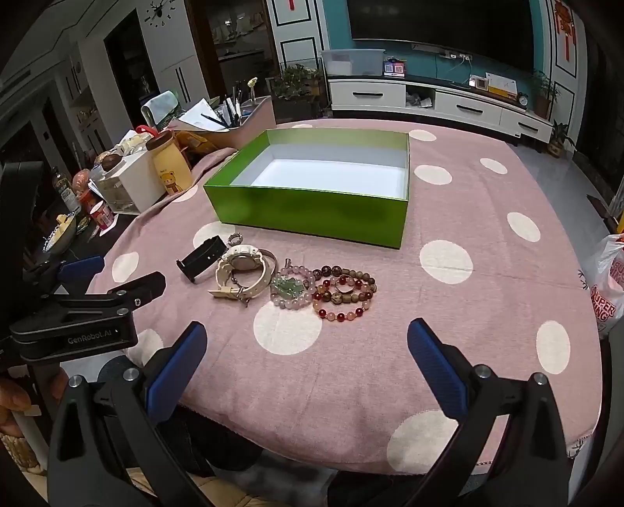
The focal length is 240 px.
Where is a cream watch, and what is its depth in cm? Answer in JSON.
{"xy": [241, 257], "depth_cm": 27.2}
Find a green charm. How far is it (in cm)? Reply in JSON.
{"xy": [289, 288], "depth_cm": 25.6}
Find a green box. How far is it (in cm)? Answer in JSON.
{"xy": [341, 183], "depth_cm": 38.8}
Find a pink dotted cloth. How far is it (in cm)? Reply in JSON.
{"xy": [319, 391], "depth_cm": 19.1}
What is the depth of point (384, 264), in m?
0.27
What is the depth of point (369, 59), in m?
1.32
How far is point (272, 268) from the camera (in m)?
0.29
